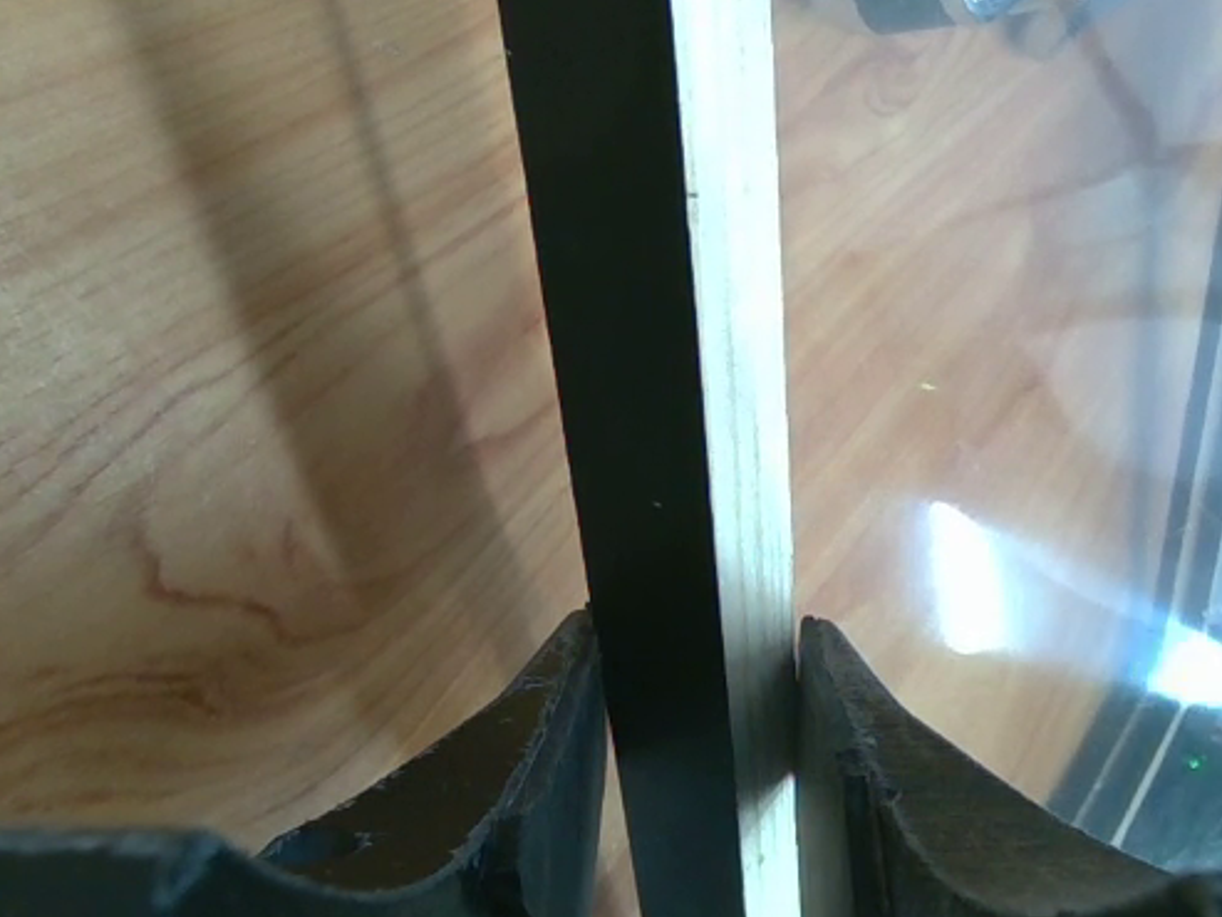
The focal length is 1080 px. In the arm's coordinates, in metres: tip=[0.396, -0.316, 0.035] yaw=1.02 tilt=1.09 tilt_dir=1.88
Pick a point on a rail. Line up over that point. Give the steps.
Rail: at (658, 281)
Where the gripper would land: (559, 606)
Offset right in the picture ≈ -0.035 m (as if seen from straight overhead; perspective puts the point's pixel right of the landing spot)
Offset up in the picture ≈ 0.047 m
Picture right, in the arm's axes = (cos(yaw), sin(yaw)) = (cos(1.02), sin(1.02)) = (0.523, 0.852)
Picture up, in the arm's axes = (-sin(yaw), cos(yaw)) = (-0.852, 0.523)
Move = offset right × picture right + offset up × picture up = -0.035 × (0.523, 0.852) + 0.047 × (-0.852, 0.523) = (-0.058, -0.005) m
Target = tip + move = (0.396, -0.316) + (-0.058, -0.005) = (0.338, -0.321) m
Length of the move = √((-0.058)² + (-0.005)²) = 0.058 m
Lined up before moving (within 0.02 m)? 0.058 ≥ 0.02, so no
